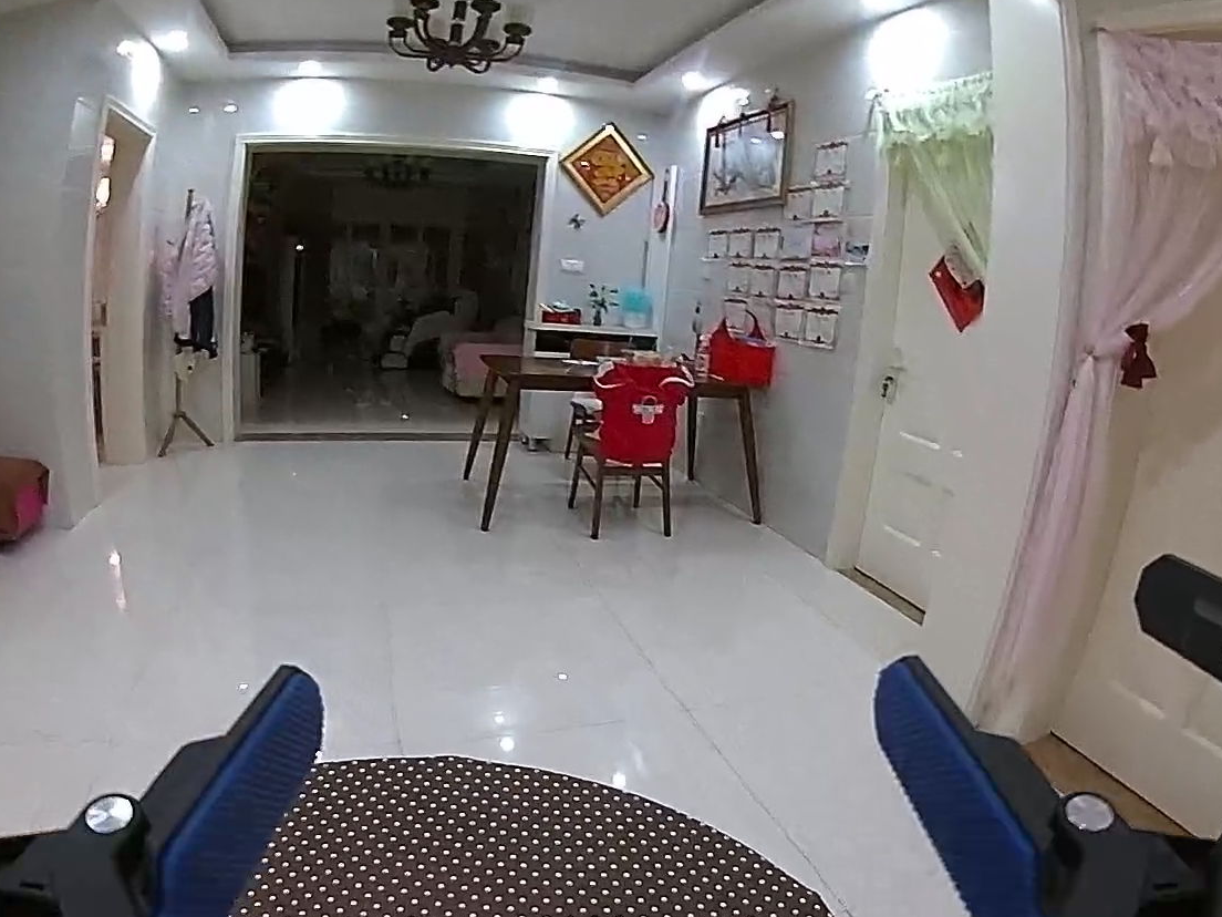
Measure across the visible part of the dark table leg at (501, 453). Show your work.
Real size: about 67.9 cm
Opposite edges: (490, 522), (514, 381)
Apparent size = sqrt((514 - 490)^2 + (522 - 381)^2) = 143 px
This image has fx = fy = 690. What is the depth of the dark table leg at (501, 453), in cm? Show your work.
Distance = focal length * real size / apparent size = 690 * 67.9 / 143 = 327.6 cm
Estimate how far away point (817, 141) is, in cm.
303.6
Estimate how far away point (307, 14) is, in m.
3.101
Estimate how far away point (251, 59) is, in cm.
342.6
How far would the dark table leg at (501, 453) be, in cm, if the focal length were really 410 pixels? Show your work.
Distance = focal length * real size / apparent size = 410 * 67.9 / 143 = 194.7 cm
